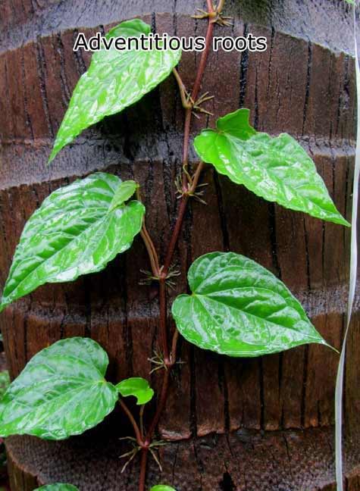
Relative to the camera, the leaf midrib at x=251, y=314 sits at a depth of 39.2 cm.
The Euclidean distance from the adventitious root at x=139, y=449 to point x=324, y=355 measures 13.7 cm.
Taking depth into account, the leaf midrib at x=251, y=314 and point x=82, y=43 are 20.3 cm apart.
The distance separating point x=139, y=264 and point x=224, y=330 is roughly 7.3 cm.
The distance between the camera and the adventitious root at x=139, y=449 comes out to 42.0 cm.
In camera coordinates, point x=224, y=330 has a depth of 39.0 cm.
